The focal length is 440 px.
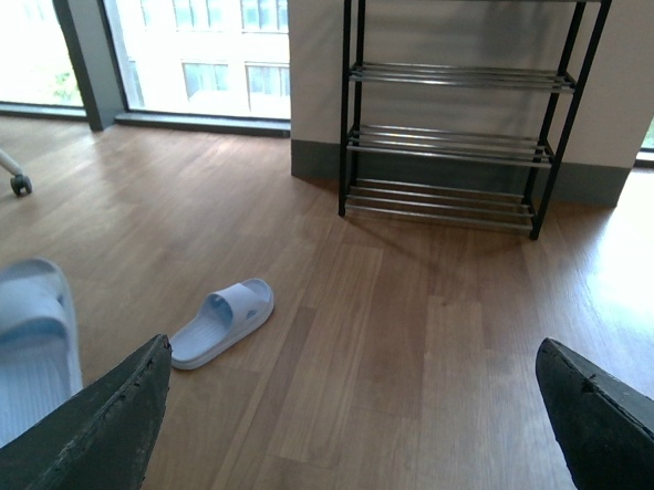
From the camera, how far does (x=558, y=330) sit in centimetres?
82.6

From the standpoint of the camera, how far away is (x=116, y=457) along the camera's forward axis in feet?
0.246

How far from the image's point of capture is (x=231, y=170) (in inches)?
57.60

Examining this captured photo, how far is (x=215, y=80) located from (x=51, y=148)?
0.697 meters

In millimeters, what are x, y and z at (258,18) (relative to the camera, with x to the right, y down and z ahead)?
(-267, -883, 1710)

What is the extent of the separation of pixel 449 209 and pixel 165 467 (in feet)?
3.156

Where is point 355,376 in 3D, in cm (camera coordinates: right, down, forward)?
(4.8, 22.0, 73.3)

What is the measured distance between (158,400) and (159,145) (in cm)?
173.0

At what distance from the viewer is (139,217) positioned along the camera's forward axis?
117.9 centimetres

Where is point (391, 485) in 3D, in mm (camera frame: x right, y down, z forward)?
(86, 321, 583)

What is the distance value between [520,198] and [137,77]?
163.5cm

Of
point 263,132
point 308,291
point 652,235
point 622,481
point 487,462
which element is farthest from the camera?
point 263,132

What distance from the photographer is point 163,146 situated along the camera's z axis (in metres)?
1.648

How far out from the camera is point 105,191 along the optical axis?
1.310 metres

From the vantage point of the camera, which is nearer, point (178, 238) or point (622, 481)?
point (622, 481)

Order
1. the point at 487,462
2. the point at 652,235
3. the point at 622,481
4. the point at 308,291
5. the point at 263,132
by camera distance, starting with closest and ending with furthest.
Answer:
the point at 622,481 < the point at 487,462 < the point at 308,291 < the point at 652,235 < the point at 263,132

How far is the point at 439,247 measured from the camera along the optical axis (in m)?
1.078

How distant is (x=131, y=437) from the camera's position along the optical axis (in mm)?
79

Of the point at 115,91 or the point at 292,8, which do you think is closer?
the point at 292,8

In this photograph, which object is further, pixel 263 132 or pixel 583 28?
pixel 263 132

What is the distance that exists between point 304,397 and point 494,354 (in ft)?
1.122

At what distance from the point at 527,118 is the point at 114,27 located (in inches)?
63.64

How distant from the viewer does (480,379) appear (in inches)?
28.69
